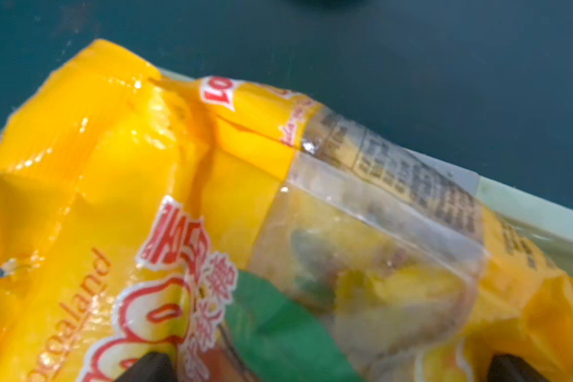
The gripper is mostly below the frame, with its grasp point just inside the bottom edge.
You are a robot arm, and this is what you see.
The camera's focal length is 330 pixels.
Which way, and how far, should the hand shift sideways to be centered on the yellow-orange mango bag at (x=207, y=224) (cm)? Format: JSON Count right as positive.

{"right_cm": -3.3}

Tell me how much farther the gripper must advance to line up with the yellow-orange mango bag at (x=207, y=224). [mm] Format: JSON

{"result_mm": 14}

